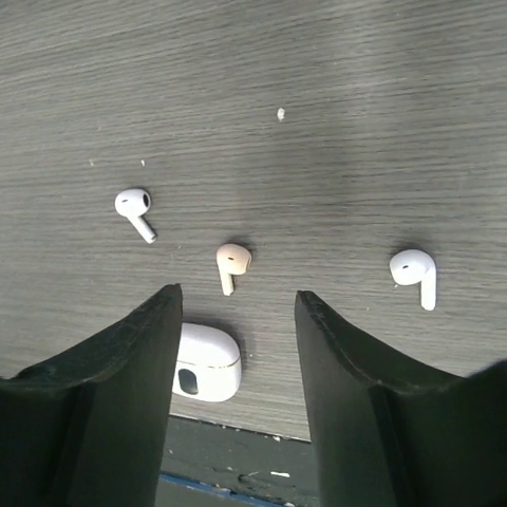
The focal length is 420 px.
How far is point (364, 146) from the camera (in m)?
0.177
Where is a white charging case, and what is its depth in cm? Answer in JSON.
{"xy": [208, 356], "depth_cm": 22.4}
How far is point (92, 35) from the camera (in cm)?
20.4
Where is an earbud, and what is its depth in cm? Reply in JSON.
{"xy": [413, 266], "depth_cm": 17.6}
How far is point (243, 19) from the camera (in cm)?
17.7
